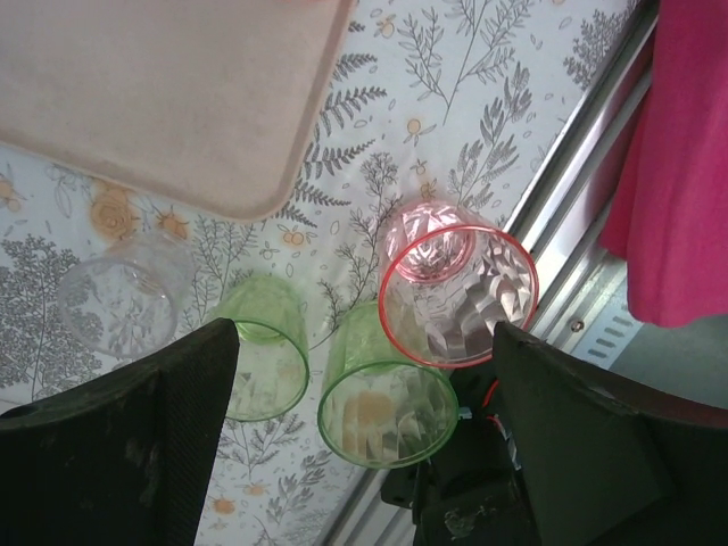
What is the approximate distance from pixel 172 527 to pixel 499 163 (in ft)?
0.876

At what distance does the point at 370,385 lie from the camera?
1.142ft

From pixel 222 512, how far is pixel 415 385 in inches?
9.67

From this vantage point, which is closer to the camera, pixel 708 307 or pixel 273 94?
pixel 273 94

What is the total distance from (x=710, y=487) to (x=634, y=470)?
0.015 m

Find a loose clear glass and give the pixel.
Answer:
(120, 300)

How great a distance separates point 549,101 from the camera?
0.276 meters

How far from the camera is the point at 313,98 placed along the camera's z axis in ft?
0.863

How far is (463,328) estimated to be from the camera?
0.271 m

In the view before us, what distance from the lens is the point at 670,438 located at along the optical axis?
0.062m

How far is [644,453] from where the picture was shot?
0.067m

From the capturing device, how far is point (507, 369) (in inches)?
5.19

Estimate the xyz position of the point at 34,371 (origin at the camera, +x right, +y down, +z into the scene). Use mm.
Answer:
(-254, 76, 345)

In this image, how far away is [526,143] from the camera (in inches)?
11.26

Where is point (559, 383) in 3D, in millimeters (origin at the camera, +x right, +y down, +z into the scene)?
(44, 24, 97)

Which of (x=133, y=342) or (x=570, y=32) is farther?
(x=133, y=342)

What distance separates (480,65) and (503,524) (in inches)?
10.73

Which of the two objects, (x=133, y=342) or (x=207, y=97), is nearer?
(x=207, y=97)
